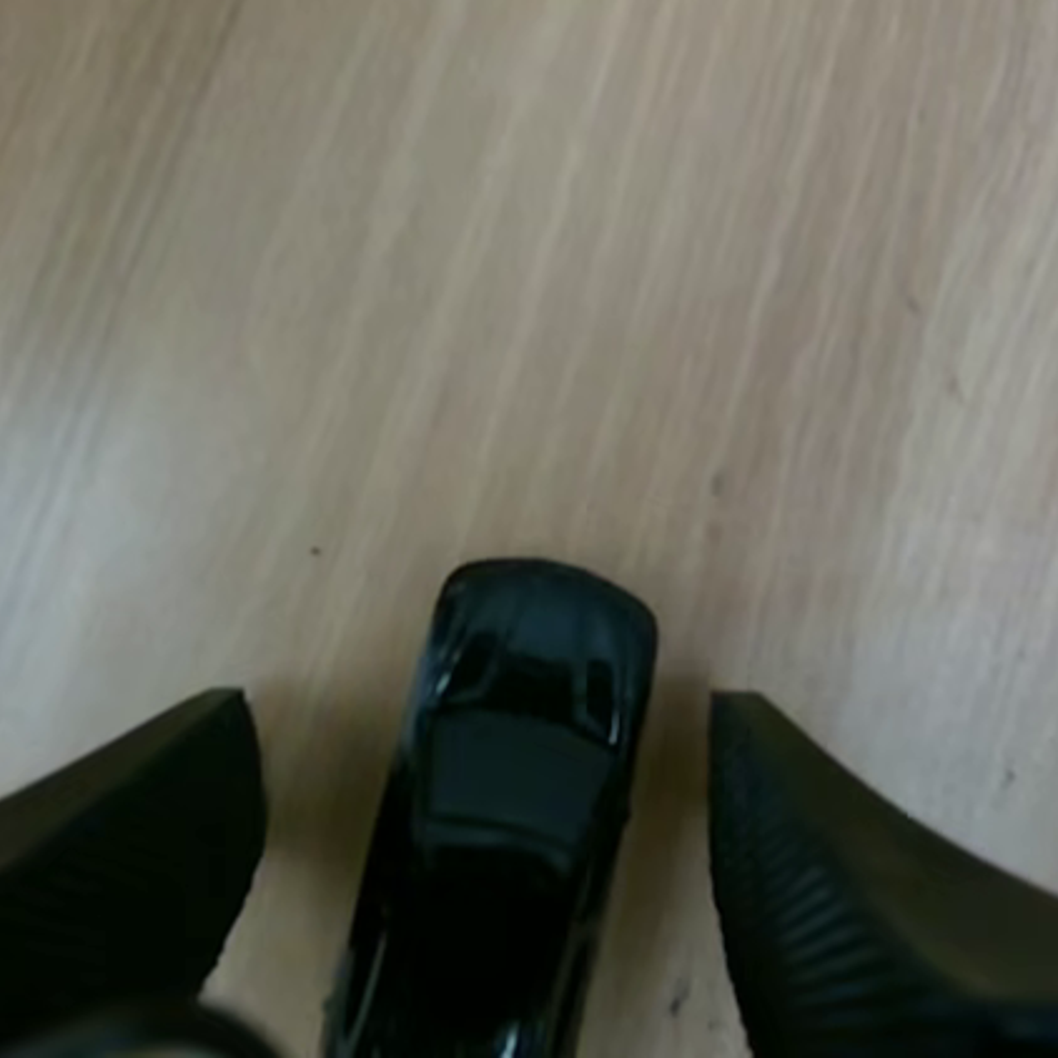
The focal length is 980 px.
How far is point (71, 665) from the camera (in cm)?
12.3
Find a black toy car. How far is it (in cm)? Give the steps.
Position in the image: (500, 821)
Edges: (384, 796), (616, 849)
Size in the image = √((616 - 384)² + (849 - 796)²) = 238 px
Actual size ≈ 2.6 cm
Depth = focal length × actual size / size in the image = 980 × 2.6 / 238 = 10.7 cm
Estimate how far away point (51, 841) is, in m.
0.079
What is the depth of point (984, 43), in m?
0.141
